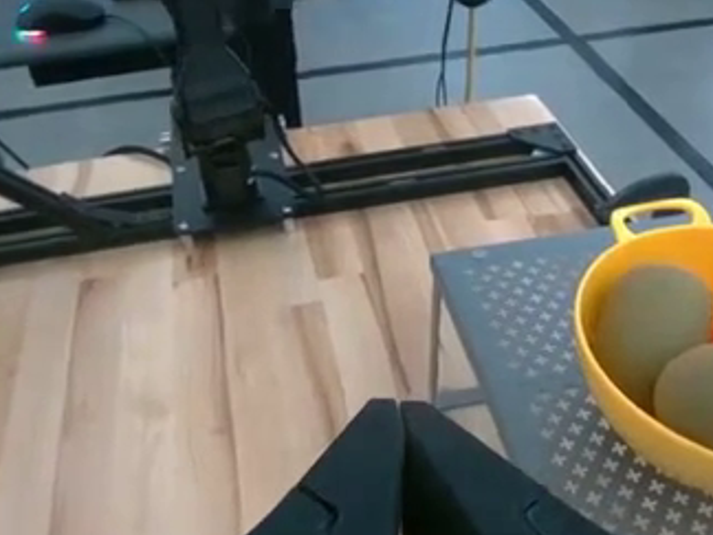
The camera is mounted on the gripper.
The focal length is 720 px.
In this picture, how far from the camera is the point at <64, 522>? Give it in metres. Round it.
0.50 metres.
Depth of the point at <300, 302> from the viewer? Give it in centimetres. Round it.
67 centimetres.
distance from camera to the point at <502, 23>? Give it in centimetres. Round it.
324 centimetres.
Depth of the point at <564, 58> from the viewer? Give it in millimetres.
2951 millimetres.
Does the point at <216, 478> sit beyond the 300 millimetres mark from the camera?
Yep.
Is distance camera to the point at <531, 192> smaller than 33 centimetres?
Nope.
